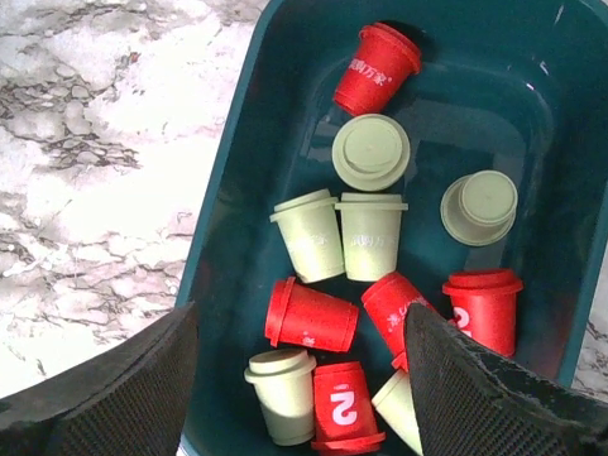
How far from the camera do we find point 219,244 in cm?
23.4

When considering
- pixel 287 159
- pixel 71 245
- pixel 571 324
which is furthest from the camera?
pixel 71 245

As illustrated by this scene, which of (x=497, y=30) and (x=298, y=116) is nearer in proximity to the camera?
(x=497, y=30)

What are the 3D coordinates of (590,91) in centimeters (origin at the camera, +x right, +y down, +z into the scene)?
(12.9, -6.1, 22.5)

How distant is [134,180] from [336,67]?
5.38 inches

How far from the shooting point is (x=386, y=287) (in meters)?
0.241

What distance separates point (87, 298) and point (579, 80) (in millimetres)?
289

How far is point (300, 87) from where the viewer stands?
276 mm

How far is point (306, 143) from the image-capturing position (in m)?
0.282

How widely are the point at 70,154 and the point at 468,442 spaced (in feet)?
0.979

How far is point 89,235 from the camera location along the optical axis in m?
0.303

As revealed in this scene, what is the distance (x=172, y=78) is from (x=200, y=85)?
0.019 metres

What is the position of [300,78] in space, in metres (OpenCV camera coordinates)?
(-0.002, -0.080, 0.274)

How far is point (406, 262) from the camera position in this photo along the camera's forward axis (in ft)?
0.868

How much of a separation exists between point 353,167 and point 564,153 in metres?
0.105

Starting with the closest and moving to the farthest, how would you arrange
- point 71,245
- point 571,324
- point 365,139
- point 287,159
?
point 571,324, point 365,139, point 287,159, point 71,245

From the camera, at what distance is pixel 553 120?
0.256 meters

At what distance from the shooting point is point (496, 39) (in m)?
0.251

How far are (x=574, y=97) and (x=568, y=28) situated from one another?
34mm

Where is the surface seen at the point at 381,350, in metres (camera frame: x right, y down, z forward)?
(0.040, 0.064, 0.256)

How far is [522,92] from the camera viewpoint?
0.263 m

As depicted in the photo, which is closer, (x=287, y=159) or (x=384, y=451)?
(x=384, y=451)

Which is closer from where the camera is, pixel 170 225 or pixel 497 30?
pixel 497 30
